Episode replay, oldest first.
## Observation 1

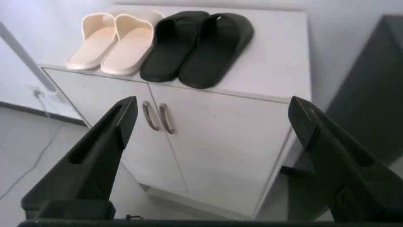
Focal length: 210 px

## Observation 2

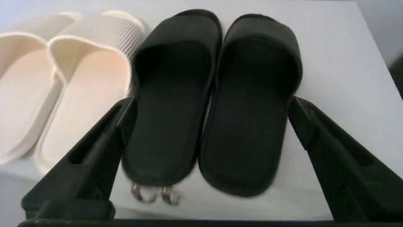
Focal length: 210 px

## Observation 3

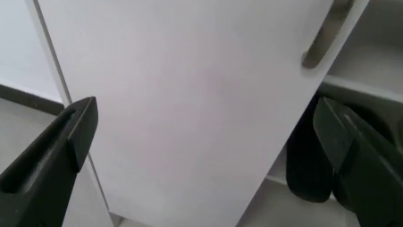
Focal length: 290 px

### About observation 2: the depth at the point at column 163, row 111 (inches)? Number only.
11.0

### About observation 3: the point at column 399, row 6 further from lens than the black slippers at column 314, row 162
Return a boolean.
False

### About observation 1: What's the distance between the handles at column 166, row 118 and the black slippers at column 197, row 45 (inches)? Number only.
7.3

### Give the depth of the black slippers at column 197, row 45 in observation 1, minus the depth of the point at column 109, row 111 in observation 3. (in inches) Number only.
4.1

